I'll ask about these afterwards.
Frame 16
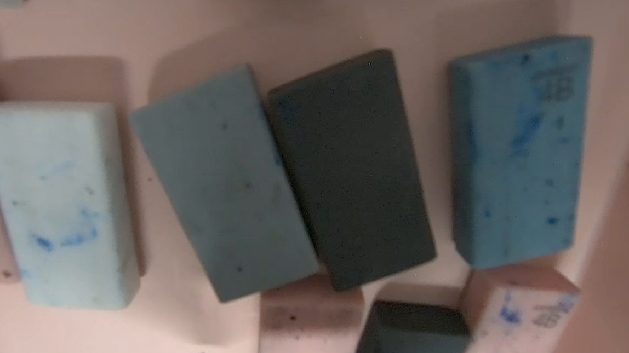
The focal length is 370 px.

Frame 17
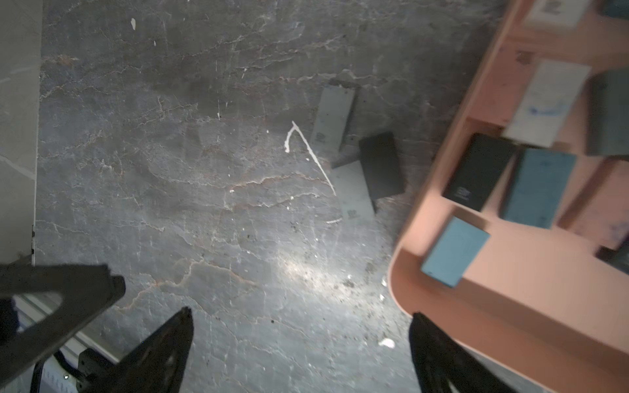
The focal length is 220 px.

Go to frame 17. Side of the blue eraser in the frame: right.
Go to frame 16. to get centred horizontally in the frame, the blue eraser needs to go left.
